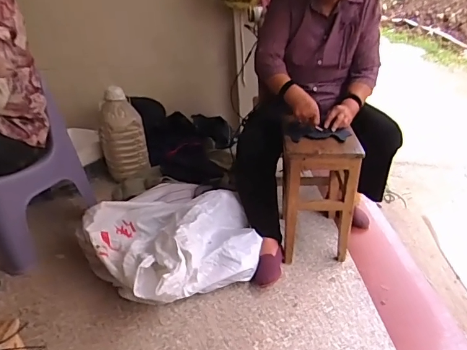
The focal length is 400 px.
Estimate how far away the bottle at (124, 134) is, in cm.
173.4
